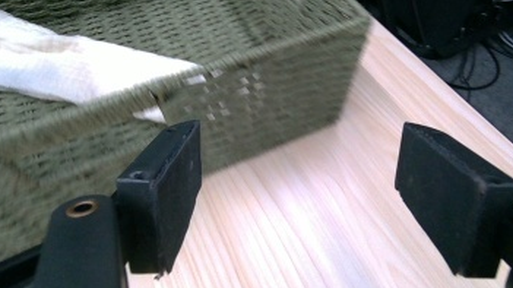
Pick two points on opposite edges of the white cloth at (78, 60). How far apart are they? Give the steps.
Actual size ~ 6.6 cm
Endpoints: (68, 99), (85, 37)
Apparent size = sqrt((85 - 68)**2 + (99 - 37)**2) = 64 px
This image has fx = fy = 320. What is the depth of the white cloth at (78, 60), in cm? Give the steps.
Depth = focal length * actual size / apparent size = 320 * 6.6 / 64 = 33.0 cm
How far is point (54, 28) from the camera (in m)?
0.36
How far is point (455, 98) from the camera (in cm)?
33.5
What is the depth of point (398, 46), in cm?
38.0
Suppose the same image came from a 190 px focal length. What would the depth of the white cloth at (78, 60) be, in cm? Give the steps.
Depth = focal length * actual size / apparent size = 190 * 6.6 / 64 = 19.6 cm
